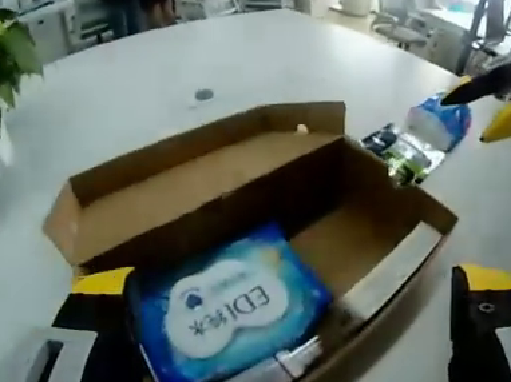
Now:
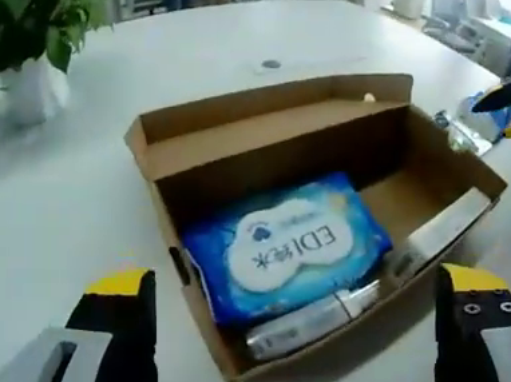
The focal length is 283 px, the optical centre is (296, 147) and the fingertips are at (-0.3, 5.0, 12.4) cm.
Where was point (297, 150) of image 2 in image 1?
[226, 206]
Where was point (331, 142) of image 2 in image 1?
[261, 190]
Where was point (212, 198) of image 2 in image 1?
[143, 265]
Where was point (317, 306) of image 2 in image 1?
[257, 369]
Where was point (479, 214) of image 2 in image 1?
[428, 254]
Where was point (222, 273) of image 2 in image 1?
[162, 342]
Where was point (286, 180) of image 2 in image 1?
[219, 237]
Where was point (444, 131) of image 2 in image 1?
[384, 164]
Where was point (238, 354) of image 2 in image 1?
out of view
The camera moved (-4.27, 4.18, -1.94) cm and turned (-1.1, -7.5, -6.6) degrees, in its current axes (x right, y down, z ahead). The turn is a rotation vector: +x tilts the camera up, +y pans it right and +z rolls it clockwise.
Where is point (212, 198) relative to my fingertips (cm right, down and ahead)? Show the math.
Match in image 1: (143, 265)
Lens distortion: too large to triangulate
Depth by eye ≈ 23.2 cm
Right of the camera ≈ -7.2 cm
Down from the camera ≈ 4.4 cm
Offset = (right, down, depth) - fingertips = (-7.2, 4.4, 23.2) - (-0.3, 5.0, 12.4) = (-6.9, -0.6, 10.8) cm
Between the fingers? no
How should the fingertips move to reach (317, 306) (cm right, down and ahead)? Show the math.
Match in image 1: (257, 369)
Lens distortion: too large to triangulate
Depth by eye ≈ 19.1 cm
Right of the camera ≈ 1.6 cm
Down from the camera ≈ 12.2 cm
Offset = (right, down, depth) - fingertips = (1.6, 12.2, 19.1) - (-0.3, 5.0, 12.4) = (1.9, 7.2, 6.7) cm
Between the fingers? no
